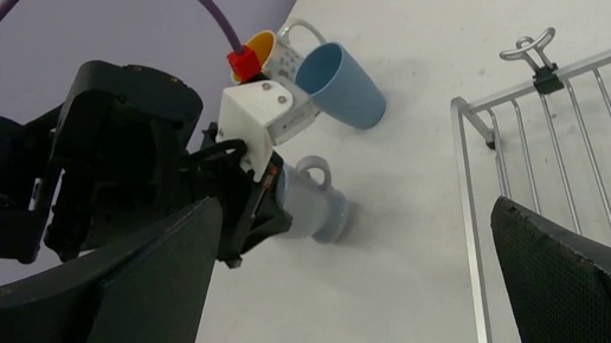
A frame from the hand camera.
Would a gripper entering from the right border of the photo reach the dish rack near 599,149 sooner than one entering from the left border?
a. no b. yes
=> b. yes
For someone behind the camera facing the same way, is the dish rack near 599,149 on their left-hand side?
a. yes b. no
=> b. no
